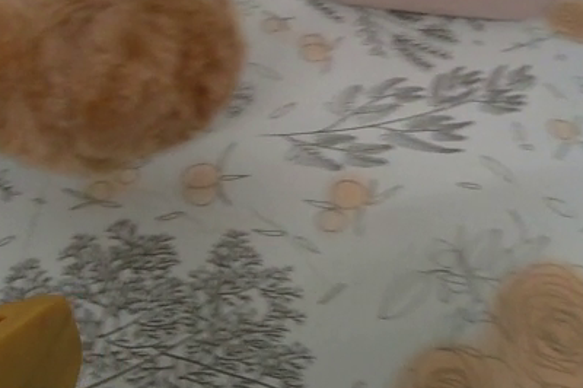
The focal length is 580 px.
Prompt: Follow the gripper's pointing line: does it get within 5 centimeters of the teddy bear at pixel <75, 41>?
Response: no

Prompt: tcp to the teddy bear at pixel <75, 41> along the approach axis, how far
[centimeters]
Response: 4.8 centimeters

